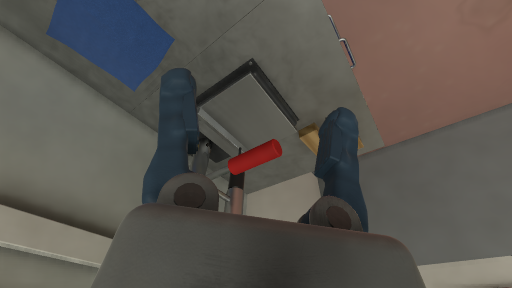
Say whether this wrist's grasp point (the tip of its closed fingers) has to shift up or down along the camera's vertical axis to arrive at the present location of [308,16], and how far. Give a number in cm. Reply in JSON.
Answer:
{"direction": "up", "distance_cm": 28.5}

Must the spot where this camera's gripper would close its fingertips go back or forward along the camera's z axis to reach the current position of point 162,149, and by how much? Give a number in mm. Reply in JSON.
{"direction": "back", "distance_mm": 45}

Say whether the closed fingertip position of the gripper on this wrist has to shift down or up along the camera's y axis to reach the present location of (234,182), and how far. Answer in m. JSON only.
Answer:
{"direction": "down", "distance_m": 0.117}

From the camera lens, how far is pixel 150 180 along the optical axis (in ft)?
0.220

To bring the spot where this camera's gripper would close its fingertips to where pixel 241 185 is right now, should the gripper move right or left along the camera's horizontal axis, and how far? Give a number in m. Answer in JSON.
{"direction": "left", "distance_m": 0.040}

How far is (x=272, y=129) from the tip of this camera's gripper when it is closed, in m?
0.585

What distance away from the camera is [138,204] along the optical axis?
2.154 ft

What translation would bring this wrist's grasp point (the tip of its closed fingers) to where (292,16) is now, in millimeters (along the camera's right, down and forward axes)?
(84, -286, 395)

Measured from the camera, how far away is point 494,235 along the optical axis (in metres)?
1.376

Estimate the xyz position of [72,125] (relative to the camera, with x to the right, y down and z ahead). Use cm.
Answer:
(-51.0, -5.1, 59.3)

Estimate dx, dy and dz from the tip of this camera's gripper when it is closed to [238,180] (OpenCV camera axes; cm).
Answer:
(-4.7, 11.3, 40.6)

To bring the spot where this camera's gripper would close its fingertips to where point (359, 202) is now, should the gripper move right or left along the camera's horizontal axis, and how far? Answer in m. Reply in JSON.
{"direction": "right", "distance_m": 0.036}

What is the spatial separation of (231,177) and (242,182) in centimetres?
3.0

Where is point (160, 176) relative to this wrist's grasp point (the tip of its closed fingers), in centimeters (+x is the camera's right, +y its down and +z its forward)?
(-3.5, 3.3, -5.2)

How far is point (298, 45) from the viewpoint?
0.566 m

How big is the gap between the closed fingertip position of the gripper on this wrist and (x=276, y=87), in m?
0.564

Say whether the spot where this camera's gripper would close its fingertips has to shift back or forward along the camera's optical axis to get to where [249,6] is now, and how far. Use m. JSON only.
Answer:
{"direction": "forward", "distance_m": 0.382}

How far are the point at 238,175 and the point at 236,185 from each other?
0.030 metres

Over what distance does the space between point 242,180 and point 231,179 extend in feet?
0.091

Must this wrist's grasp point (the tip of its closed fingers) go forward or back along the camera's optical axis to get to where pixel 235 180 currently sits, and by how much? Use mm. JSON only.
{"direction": "forward", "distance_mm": 404}
